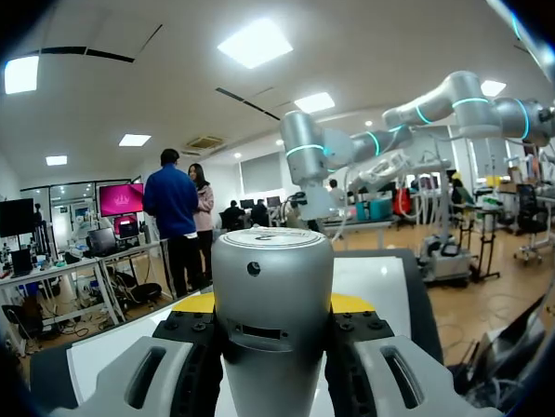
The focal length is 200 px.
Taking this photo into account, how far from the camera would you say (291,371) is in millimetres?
63

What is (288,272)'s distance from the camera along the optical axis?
6.6 cm

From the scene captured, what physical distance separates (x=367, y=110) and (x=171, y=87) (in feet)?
11.43

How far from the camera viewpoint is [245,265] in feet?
0.22

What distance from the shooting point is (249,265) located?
6.8 centimetres

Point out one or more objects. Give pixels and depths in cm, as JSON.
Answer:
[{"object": "grey cylindrical probe", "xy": [272, 277], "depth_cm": 6.6}]

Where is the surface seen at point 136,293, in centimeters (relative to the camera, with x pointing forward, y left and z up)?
(123.1, 119.4, -71.7)

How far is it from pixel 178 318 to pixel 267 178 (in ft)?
18.94

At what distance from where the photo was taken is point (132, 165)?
14.310ft

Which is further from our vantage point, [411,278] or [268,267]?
[411,278]

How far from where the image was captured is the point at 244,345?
6.5cm

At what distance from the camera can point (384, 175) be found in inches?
57.11

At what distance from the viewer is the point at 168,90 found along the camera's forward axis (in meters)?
1.97

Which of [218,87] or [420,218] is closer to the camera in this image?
[218,87]

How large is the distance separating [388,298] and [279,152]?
5.51 m

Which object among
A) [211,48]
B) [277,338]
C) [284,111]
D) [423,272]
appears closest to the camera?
[277,338]

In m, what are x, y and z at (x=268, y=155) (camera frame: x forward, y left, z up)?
(5.700, 0.275, 1.559)

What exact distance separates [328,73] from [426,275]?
9.132ft
